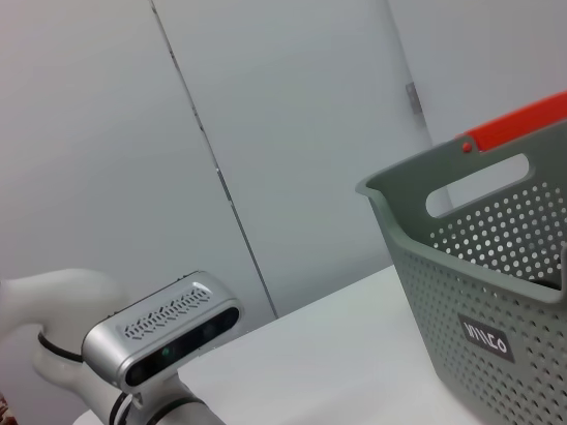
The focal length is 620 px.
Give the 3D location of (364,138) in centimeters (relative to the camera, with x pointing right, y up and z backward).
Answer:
(11.9, 10.9, -91.5)

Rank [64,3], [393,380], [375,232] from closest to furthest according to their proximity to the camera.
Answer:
1. [393,380]
2. [64,3]
3. [375,232]

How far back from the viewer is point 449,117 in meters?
0.855

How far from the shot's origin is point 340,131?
90.8cm

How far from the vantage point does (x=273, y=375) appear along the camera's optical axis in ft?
2.362

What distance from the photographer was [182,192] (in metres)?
0.888

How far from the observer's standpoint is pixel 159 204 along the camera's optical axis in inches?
34.87

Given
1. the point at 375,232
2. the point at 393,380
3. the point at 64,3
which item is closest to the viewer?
the point at 393,380

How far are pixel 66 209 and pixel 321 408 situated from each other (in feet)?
1.508

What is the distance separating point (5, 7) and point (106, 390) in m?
0.547

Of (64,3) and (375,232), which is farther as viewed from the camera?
(375,232)

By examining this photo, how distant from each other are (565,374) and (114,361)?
27.1 cm

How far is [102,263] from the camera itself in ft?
2.919

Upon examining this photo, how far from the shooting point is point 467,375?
49.0cm

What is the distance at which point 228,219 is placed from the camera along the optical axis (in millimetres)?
908

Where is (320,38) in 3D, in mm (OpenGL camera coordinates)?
(51, 242, -871)

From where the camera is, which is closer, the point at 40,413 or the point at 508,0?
the point at 508,0

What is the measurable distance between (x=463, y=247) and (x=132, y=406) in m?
0.337

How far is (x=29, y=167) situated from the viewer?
843 mm

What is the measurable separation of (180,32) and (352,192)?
334 mm

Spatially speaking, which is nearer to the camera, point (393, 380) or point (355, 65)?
point (393, 380)

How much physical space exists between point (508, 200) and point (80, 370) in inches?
16.51

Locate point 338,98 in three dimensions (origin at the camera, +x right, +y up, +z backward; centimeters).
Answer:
(7.9, 16.3, -89.6)
